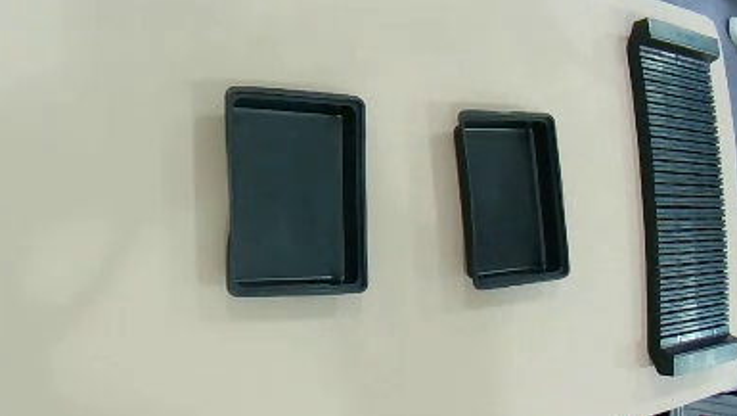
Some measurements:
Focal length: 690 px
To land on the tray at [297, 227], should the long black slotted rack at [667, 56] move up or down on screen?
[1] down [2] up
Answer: [1] down
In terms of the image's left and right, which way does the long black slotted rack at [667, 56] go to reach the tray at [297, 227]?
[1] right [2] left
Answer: [2] left
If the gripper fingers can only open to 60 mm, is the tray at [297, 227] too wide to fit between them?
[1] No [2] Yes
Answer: [2] Yes
